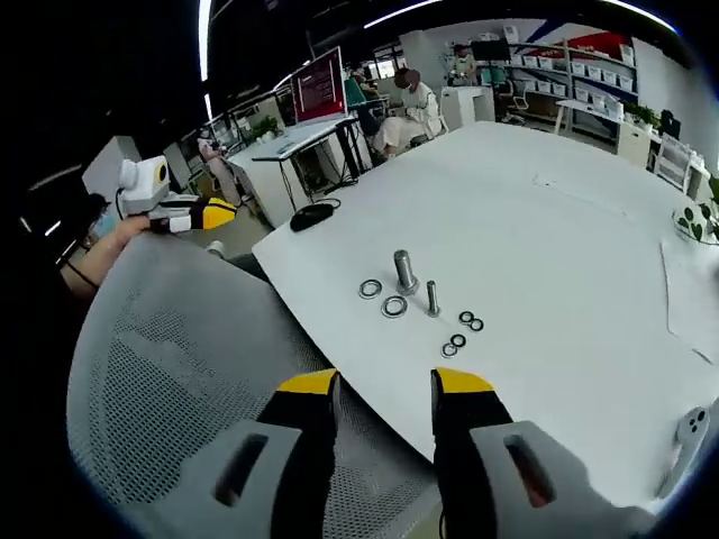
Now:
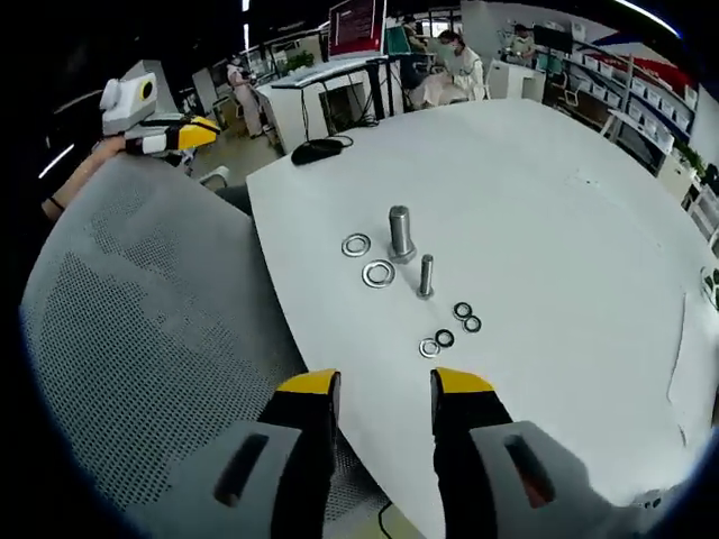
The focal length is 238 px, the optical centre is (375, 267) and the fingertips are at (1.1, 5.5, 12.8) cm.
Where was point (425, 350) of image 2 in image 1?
[445, 352]
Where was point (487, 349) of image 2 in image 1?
[495, 347]
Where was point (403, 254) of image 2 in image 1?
[410, 287]
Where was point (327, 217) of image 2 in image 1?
[337, 270]
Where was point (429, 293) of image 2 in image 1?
[438, 311]
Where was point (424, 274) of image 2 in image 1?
[430, 297]
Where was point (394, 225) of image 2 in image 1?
[399, 266]
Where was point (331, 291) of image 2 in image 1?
[360, 328]
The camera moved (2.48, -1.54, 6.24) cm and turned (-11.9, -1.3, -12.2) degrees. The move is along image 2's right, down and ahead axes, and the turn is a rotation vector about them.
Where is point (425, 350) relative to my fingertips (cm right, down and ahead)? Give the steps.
Match in image 1: (445, 352)
Lens distortion: too large to triangulate
Depth by eye ≈ 21.0 cm
Right of the camera ≈ 4.7 cm
Down from the camera ≈ 7.8 cm
From the fingertips = (right, down, depth) - fingertips = (4.7, 7.8, 21.0) - (1.1, 5.5, 12.8) = (3.6, 2.3, 8.2) cm
If I closed now, would that point be between the fingertips? no
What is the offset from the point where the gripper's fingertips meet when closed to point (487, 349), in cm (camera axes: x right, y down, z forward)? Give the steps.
Match in image 1: (495, 347)
Lens distortion: too large to triangulate
Depth by eye ≈ 19.9 cm
Right of the camera ≈ 10.7 cm
Down from the camera ≈ 7.8 cm
From the fingertips = (right, down, depth) - fingertips = (10.7, 7.8, 19.9) - (1.1, 5.5, 12.8) = (9.6, 2.3, 7.1) cm
If I closed now, would that point be between the fingertips? no
